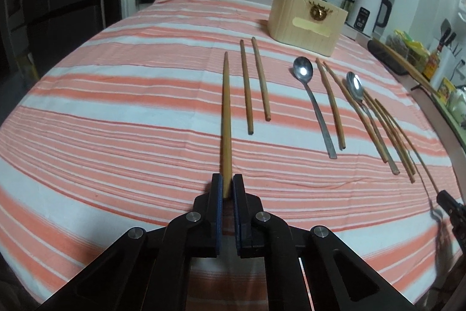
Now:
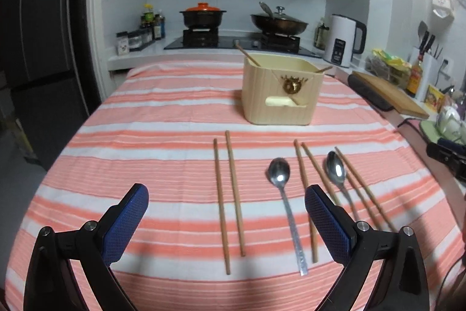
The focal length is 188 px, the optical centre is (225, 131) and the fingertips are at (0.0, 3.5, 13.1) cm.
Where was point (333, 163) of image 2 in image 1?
[352, 80]
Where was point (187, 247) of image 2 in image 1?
[206, 103]
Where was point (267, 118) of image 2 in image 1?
[292, 39]
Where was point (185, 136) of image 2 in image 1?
[212, 35]
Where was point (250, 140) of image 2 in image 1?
[275, 48]
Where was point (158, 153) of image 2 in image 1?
[185, 41]
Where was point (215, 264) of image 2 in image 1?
[236, 122]
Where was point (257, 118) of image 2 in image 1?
[282, 37]
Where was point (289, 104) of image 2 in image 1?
[314, 30]
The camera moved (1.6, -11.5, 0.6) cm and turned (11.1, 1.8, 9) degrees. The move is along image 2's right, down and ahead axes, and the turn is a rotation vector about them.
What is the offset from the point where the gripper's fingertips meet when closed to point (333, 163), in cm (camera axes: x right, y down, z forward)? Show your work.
In image 1: (352, 80)
Lens distortion: too large to triangulate
Estimated depth ≈ 25.8 cm
Right of the camera ≈ 17.0 cm
Down from the camera ≈ 5.0 cm
Offset = (right, down, depth) - fingertips = (17.0, 5.0, 25.8) - (0.0, 3.5, 13.1) = (17.0, 1.5, 12.7) cm
Between the fingers? no
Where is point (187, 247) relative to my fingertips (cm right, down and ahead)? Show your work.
In image 1: (206, 103)
Lens distortion: too large to triangulate
Estimated depth ≈ 17.3 cm
Right of the camera ≈ -4.2 cm
Down from the camera ≈ 12.7 cm
Offset = (right, down, depth) - fingertips = (-4.2, 12.7, 17.3) - (0.0, 3.5, 13.1) = (-4.2, 9.2, 4.2) cm
Between the fingers? no
